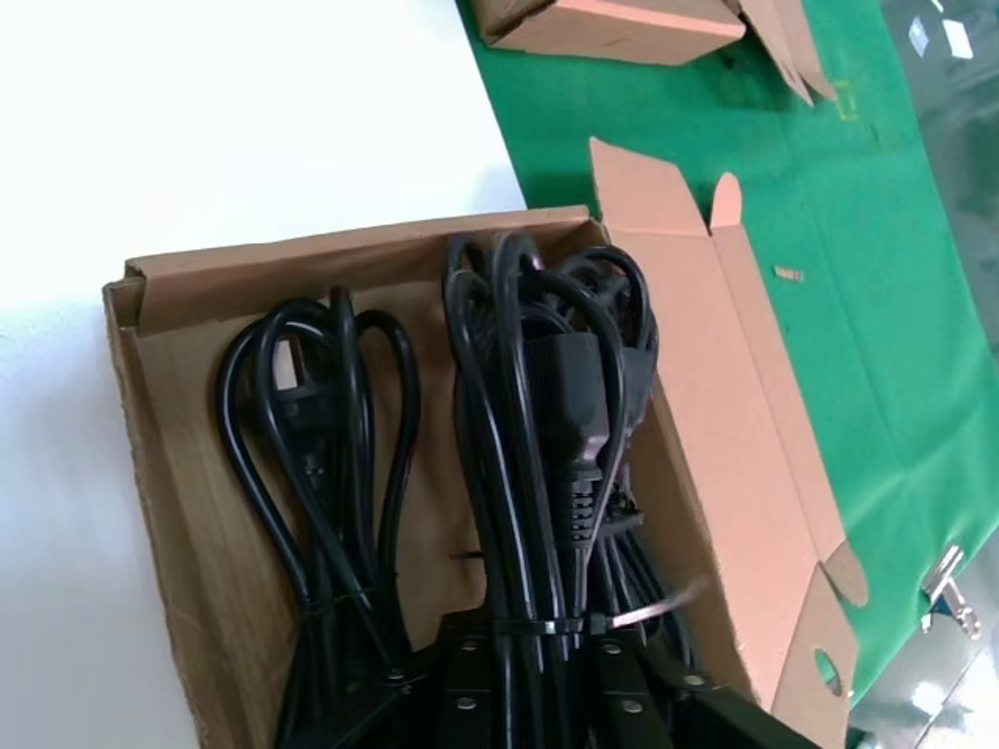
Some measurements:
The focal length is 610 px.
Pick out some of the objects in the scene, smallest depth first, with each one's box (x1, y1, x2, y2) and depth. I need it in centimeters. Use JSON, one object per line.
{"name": "open cardboard box", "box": [105, 142, 866, 749], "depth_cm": 30.5}
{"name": "metal binder clip", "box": [921, 545, 980, 640], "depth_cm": 49.9}

